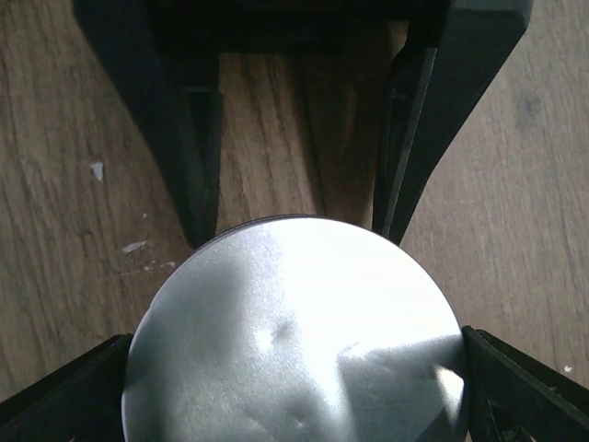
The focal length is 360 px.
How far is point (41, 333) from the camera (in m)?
0.154
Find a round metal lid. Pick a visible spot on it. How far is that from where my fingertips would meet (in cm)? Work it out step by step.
Where the fingertips would meet: pixel (300, 355), depth ≈ 9.5 cm
Round metal lid: pixel (299, 329), depth ≈ 8.3 cm
Forward = object depth - fingertip depth = 8.3 - 9.5 = -1.2 cm
Right of the fingertips ≈ 0.0 cm
Down from the fingertips ≈ -1.0 cm
Distance = sqrt(forward^2 + right^2 + down^2) = sqrt((-1.2)^2 + 0.0^2 + (-1.0)^2) = 1.6 cm
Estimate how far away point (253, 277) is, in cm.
8.4
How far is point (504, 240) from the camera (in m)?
0.150
